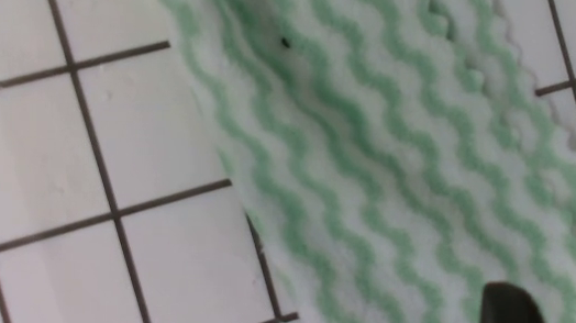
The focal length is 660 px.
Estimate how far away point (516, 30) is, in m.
0.23
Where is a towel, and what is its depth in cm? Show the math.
Location: (368, 115)
Edges: (233, 180), (508, 40)
Size in pixels = √((508 − 233)² + (180 − 40)²) = 309 px
Physical size ≈ 10.5 cm
Depth = focal length × physical size / size in pixels = 660 × 10.5 / 309 = 22.4 cm
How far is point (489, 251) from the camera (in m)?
0.23
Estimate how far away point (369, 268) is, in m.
0.22
